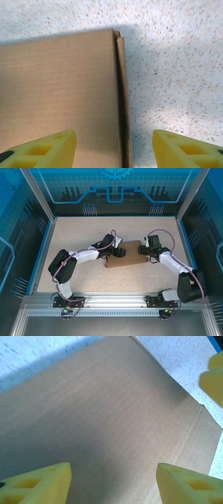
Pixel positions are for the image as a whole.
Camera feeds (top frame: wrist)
Is the pointing axis of your fingers within 1 inch of the box seen at (55, 90)? (yes/no)
No.
Quick check: fingertips to the box seen at (55, 90), along the approach axis, how far? [inches] Digits only.
2.5
